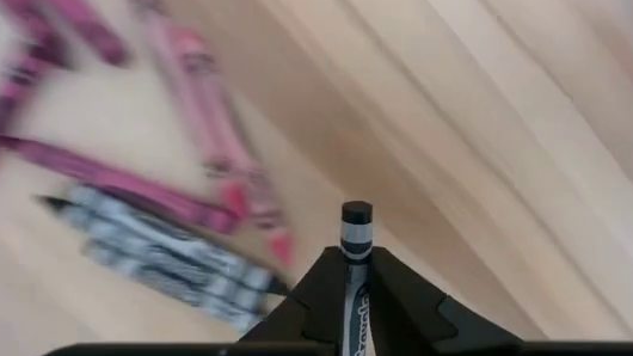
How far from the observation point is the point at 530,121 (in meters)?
0.145

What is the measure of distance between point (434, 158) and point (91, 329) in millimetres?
152

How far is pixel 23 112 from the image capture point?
0.145 m

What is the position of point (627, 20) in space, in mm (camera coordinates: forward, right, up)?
(141, 113, 57)

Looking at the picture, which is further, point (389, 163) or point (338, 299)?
point (389, 163)

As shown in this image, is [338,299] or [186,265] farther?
[186,265]

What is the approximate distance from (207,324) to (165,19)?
116mm

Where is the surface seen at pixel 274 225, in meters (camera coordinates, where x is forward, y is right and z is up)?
(0.145, -0.016, -0.018)

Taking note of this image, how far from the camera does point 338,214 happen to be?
0.149 metres

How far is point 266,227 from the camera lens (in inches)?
5.73

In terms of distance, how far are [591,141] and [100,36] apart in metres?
0.184

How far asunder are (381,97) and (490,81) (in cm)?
4.1

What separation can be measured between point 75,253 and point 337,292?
0.407ft

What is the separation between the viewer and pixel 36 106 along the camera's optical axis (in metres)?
0.146

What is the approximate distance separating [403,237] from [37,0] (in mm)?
156

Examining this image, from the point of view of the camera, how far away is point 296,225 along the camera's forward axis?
0.149 m

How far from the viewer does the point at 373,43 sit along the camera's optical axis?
142mm

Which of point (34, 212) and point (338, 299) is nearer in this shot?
point (338, 299)

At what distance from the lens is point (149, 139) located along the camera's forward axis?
0.481 feet

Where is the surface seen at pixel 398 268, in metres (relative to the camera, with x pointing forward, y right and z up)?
(0.089, 0.019, -0.021)

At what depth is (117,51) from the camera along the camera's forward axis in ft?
0.459
